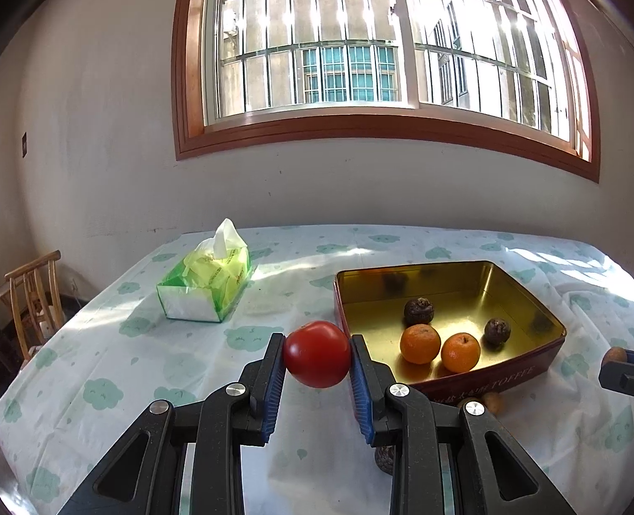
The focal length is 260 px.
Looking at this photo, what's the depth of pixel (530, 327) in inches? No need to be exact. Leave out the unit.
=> 9
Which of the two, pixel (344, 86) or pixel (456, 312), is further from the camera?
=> pixel (344, 86)
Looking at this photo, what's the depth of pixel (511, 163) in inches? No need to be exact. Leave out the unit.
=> 22
